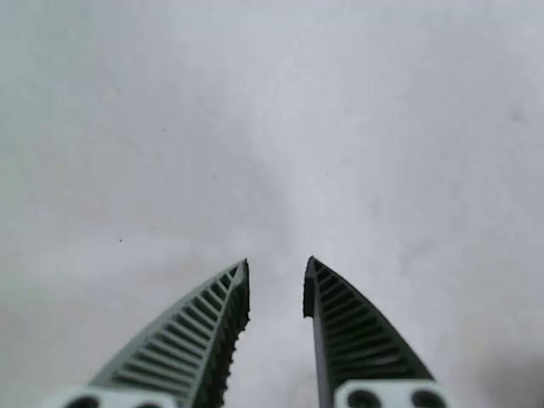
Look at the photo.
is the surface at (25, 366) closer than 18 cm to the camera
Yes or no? Yes
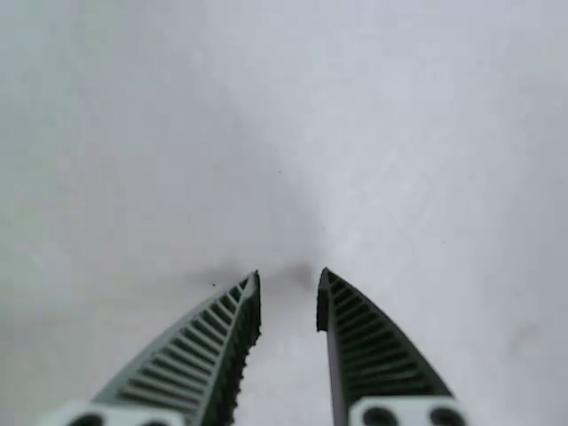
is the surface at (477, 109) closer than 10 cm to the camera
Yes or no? No
